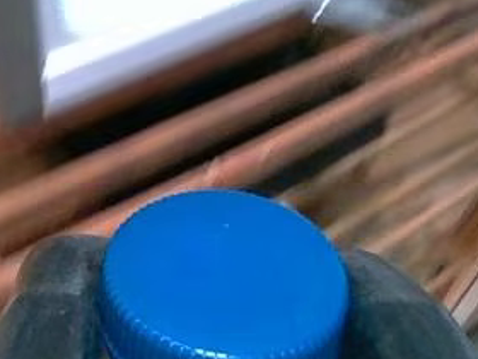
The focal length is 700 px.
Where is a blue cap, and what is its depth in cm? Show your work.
Position in the image: (224, 291)
Opposite edges: (101, 295), (341, 326)
Apparent size = √((341 - 101)² + (326 - 295)²) = 242 px
Actual size ≈ 2.7 cm
Distance = focal length · actual size / apparent size = 700 · 2.7 / 242 = 7.8 cm
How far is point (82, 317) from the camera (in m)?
0.076
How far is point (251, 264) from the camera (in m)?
0.082
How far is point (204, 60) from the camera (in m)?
0.338
